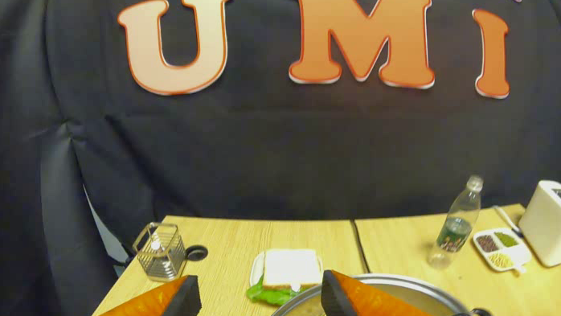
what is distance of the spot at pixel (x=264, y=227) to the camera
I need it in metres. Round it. It's about 0.59 m away.
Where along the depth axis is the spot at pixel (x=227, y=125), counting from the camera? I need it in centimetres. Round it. The camera is 60 cm from the spot at pixel (x=227, y=125).
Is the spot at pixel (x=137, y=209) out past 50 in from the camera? No
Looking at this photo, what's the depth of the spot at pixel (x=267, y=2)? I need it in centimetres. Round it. Looks like 43 cm.
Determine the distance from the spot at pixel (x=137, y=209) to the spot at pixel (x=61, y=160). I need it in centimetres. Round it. roughly 32 cm
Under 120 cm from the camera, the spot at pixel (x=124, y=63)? Yes
